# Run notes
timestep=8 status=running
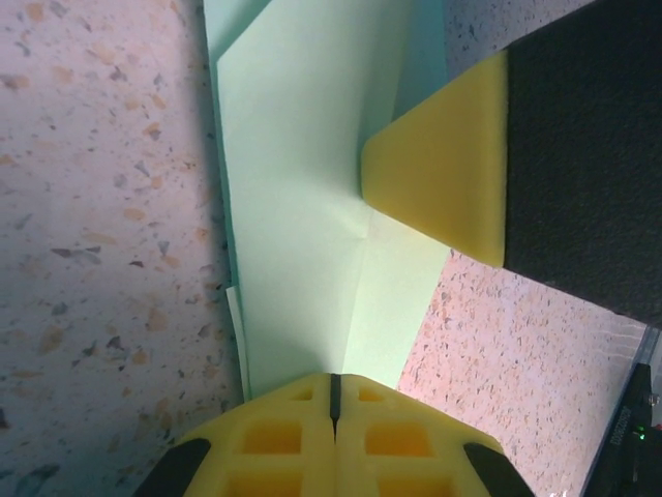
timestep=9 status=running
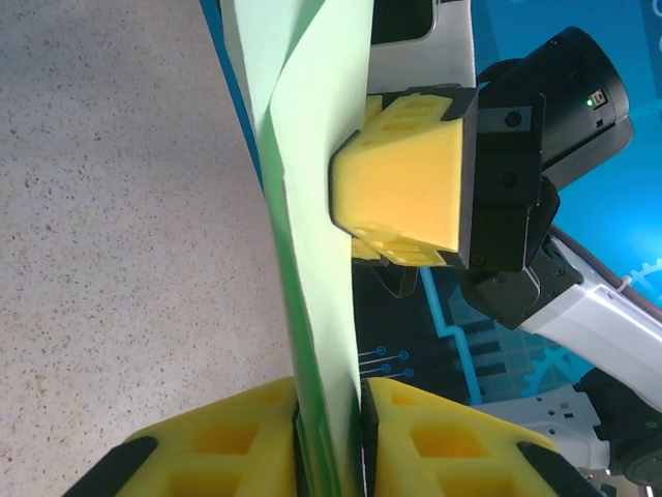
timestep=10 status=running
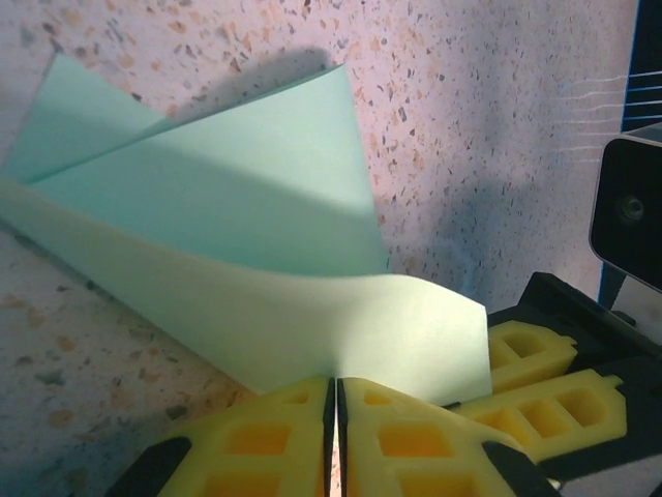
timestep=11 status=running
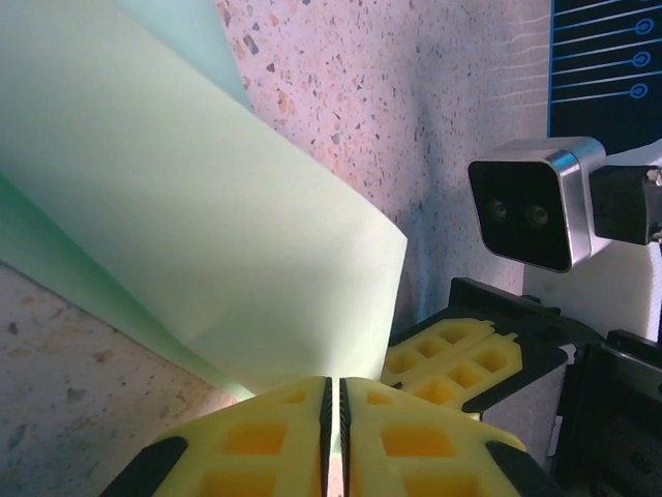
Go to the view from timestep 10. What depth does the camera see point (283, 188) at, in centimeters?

It's roughly 8.7 cm from the lens.

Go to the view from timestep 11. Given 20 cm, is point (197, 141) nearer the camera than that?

Yes

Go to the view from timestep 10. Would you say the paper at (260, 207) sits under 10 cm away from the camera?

Yes

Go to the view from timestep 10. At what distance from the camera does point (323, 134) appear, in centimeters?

I'd estimate 9.4 cm.

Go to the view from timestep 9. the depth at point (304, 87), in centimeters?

Depth: 7.4 cm.

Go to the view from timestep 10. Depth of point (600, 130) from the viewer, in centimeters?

About 38.1 cm.

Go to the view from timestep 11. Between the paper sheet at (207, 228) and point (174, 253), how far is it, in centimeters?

They're about 0.7 cm apart.

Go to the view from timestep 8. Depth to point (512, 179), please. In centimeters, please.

6.5 cm from the camera.

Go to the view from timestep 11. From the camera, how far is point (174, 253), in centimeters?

About 6.9 cm from the camera.

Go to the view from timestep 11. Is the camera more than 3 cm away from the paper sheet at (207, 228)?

Yes

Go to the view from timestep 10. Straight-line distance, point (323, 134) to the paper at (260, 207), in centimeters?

It comes to 2.5 cm.

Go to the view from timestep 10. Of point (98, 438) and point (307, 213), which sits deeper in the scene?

The farther one is point (307, 213).

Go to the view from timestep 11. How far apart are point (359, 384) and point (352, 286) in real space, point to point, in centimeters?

Best guess: 2.2 cm.

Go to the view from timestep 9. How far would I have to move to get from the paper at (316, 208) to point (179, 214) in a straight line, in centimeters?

Somewhere around 37.7 cm.

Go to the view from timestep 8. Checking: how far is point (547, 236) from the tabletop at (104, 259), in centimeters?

~7.3 cm

